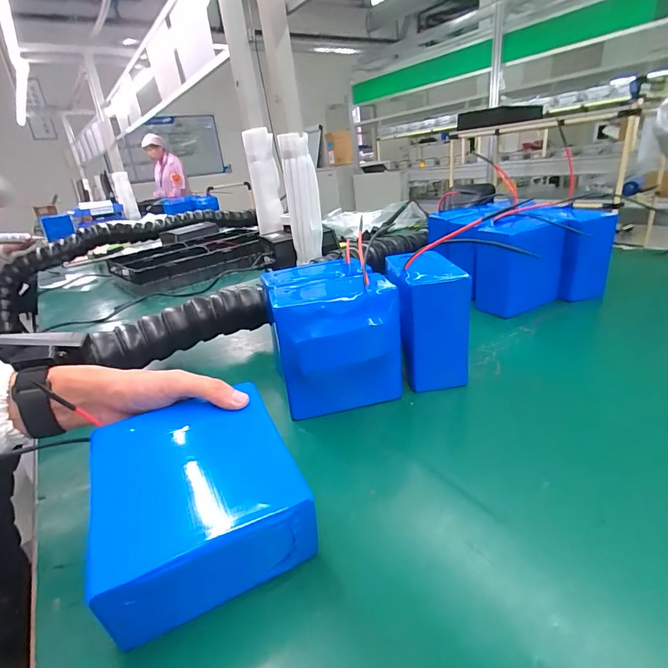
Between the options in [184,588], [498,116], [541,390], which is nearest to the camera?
[184,588]

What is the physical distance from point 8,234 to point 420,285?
232.3 cm

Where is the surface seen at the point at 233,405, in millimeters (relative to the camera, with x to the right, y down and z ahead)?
(-87, 62, 341)

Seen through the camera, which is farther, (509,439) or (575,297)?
(575,297)

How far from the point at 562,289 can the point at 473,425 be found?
36.1 cm

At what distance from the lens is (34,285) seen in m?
1.25

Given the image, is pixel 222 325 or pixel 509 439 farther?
pixel 222 325

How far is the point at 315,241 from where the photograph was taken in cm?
95.6

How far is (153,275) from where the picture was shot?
1004mm

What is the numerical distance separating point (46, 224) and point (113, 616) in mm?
2548

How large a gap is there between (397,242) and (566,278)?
0.31 metres

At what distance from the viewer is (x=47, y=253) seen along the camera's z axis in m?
1.23

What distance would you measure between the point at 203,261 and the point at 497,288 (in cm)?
73.4

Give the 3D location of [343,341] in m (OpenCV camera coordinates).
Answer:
(0.011, 0.008, 0.427)

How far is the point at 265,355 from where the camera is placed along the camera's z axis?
638mm

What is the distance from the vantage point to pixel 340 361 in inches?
17.19

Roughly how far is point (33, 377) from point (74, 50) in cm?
250.5

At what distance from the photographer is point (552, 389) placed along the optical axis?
0.55m

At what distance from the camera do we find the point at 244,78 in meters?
1.19

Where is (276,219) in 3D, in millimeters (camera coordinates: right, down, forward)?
(-155, -308, 1061)

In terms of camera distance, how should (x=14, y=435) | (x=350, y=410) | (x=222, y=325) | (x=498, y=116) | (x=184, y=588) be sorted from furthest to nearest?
(x=498, y=116)
(x=222, y=325)
(x=350, y=410)
(x=14, y=435)
(x=184, y=588)

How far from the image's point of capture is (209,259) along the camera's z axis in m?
1.06

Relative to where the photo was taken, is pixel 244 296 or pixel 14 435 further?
pixel 244 296
